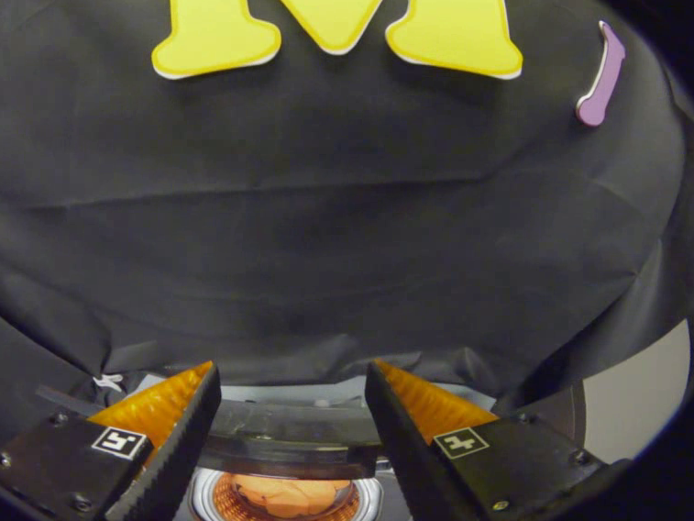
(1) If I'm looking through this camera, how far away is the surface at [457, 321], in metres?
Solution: 0.777
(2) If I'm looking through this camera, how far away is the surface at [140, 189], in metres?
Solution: 0.301
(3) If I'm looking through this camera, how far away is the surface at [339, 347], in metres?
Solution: 0.856
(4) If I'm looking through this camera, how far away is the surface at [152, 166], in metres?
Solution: 0.278
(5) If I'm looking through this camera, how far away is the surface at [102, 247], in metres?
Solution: 0.370
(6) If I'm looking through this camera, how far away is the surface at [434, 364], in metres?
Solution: 0.983
